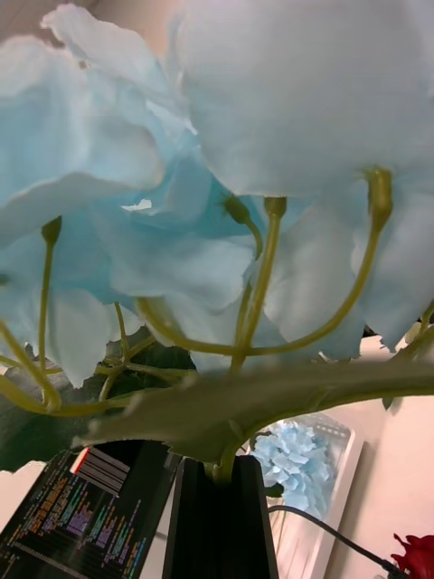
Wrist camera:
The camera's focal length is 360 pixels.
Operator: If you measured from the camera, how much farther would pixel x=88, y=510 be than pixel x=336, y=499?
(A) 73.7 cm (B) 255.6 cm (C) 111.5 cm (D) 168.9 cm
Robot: C
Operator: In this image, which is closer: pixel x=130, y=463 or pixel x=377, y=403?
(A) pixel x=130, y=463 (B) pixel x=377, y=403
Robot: B
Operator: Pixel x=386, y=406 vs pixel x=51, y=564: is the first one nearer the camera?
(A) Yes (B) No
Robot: A
